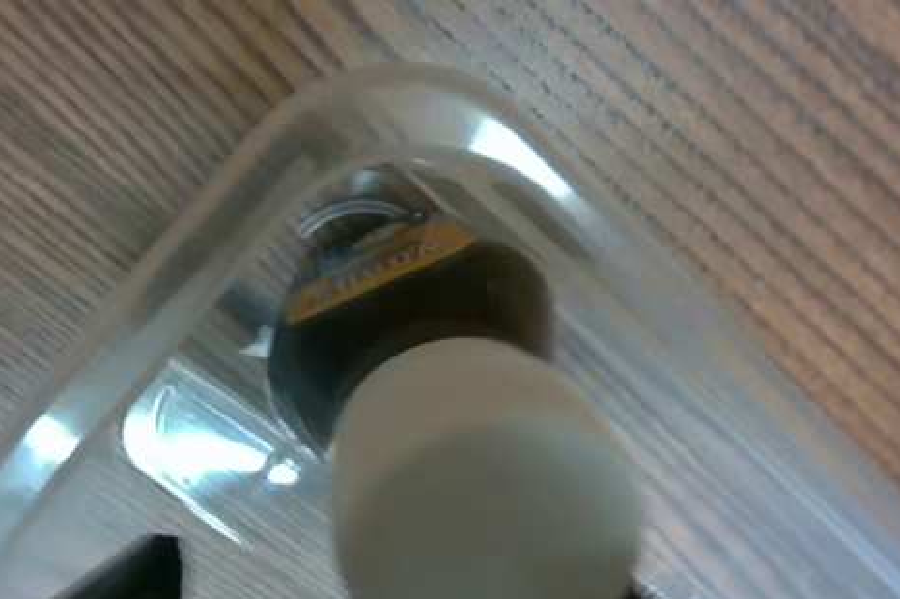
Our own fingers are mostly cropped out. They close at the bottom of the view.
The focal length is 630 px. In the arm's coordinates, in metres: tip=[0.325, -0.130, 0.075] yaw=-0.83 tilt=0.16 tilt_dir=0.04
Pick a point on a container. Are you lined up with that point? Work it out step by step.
Container: pixel (794, 559)
Where the gripper would land: (332, 371)
Error right in the image ≈ 0.156 m
Error up in the image ≈ -0.071 m
Image right, in the arm's axes = (cos(yaw), sin(yaw)) = (cos(-0.83), sin(-0.83)) = (0.675, -0.738)
Image up, in the arm's axes = (-sin(yaw), cos(yaw)) = (0.738, 0.675)
Move = error right × image right + error up × image up = 0.156 × (0.675, -0.738) + (-0.071) × (0.738, 0.675) = (0.053, -0.163) m
New position = tip + move = (0.325, -0.130) + (0.053, -0.163) = (0.378, -0.293) m
Distance to move = √(0.053² + (-0.163)²) = 0.171 m
Lined up (within 0.02 m)? 0.171 ≥ 0.02, so no
